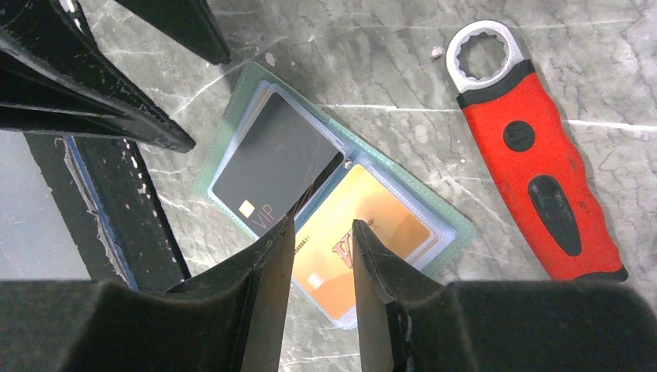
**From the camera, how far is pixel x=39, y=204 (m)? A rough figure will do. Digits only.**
0.32

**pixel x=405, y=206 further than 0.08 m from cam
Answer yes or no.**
yes

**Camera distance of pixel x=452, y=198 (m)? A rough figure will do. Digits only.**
0.18

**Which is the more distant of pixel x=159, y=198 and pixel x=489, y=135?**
pixel x=159, y=198

